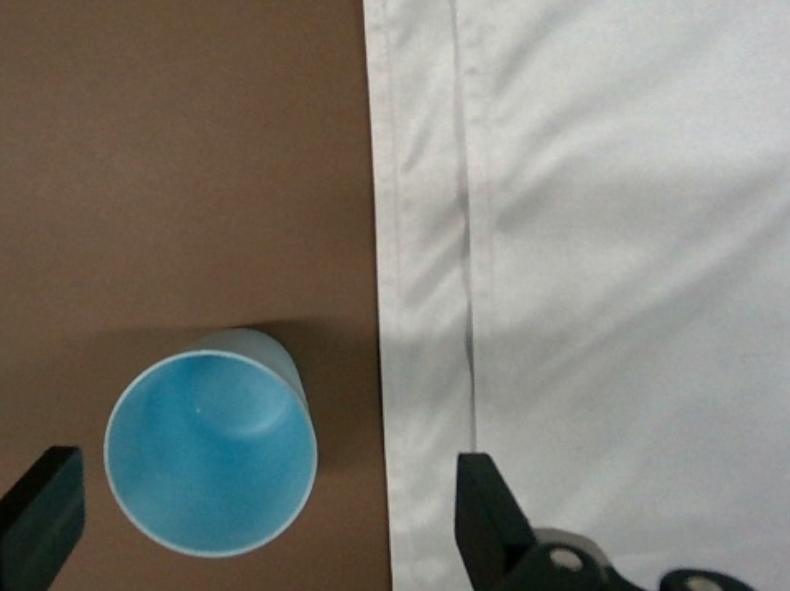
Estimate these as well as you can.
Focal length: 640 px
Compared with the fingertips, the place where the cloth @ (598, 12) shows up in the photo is higher.
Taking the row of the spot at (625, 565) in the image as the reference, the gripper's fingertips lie above it.
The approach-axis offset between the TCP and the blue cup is 5.5 inches.
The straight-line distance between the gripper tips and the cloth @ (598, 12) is 9.9 inches.
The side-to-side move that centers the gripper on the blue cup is 1.5 inches to the left.
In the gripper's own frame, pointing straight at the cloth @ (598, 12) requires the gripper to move up.
